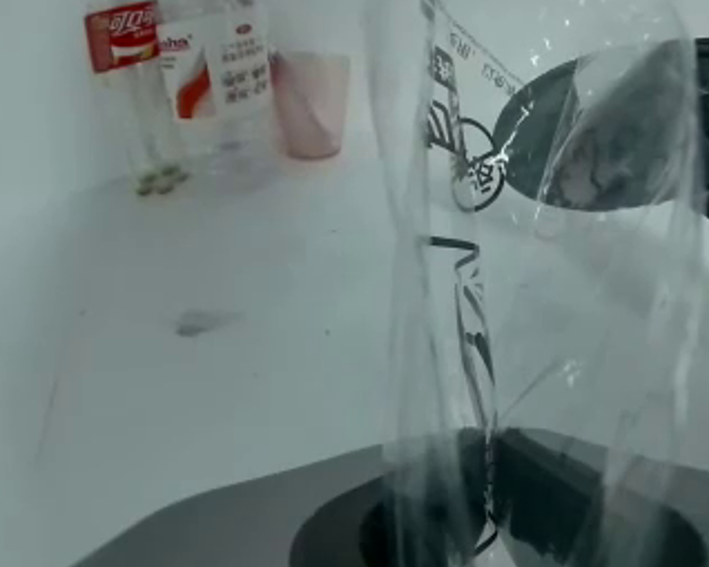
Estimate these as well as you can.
| measured depth of the spot at pixel x=179, y=260 (metres) | 0.266 |
| the spot at pixel x=210, y=215/the spot at pixel x=201, y=405 closer to camera | spot at pixel x=201, y=405 |
| 3D dist the spot at pixel x=210, y=215 to the spot at pixel x=179, y=260 (metres) | 0.057 |
| lens-to-spot at pixel x=297, y=304 distance (metres) | 0.227 |
